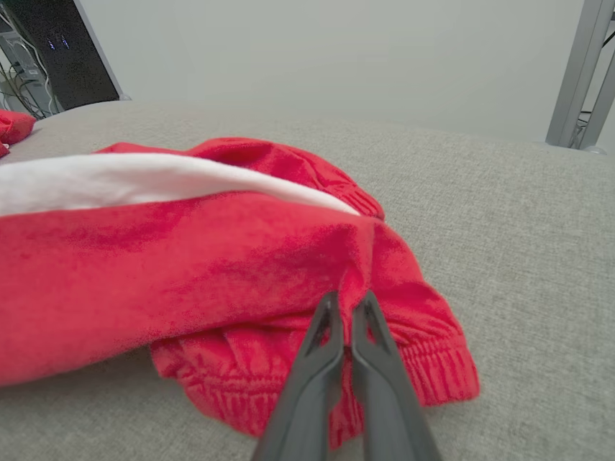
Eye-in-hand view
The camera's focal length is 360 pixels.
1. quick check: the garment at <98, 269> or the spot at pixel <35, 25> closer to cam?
Going with the garment at <98, 269>.
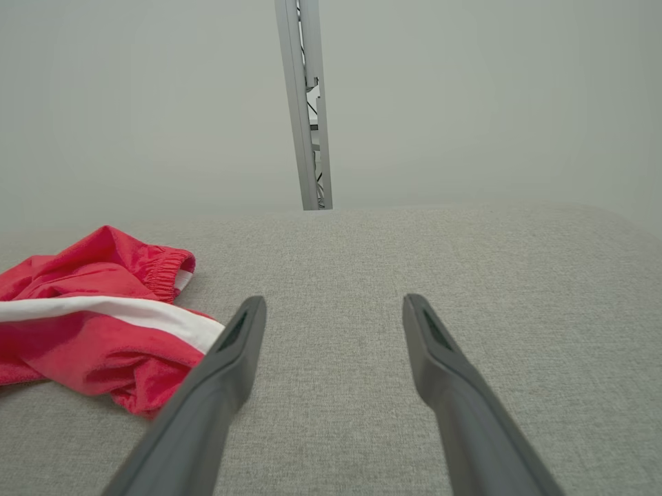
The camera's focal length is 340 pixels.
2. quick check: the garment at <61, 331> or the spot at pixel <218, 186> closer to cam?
Going with the garment at <61, 331>.
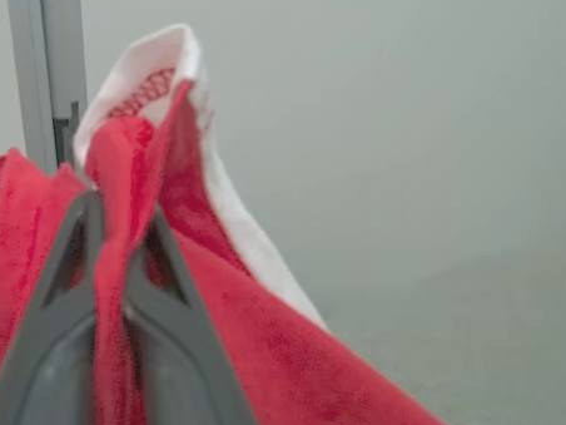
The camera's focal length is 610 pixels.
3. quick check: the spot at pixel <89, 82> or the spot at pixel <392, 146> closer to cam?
Going with the spot at pixel <89, 82>.
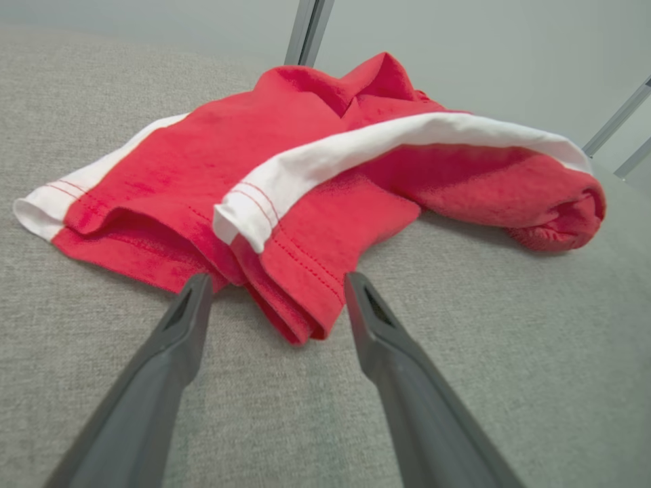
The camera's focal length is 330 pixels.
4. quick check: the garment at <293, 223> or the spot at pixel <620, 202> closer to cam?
Going with the garment at <293, 223>.
